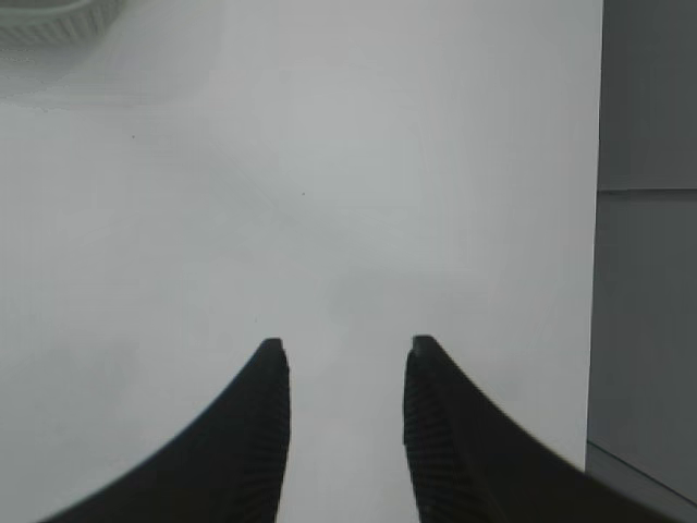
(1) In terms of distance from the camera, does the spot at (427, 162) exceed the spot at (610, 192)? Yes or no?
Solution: No
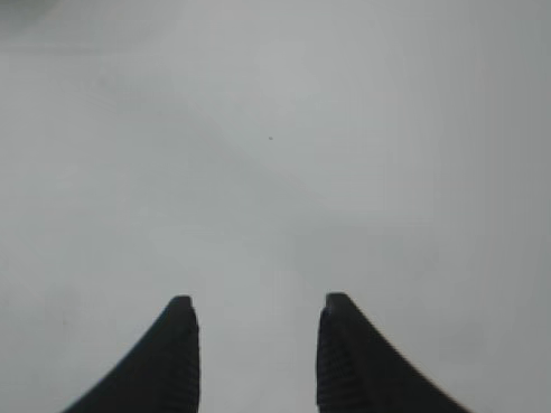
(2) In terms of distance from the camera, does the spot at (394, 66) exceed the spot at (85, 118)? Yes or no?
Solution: Yes
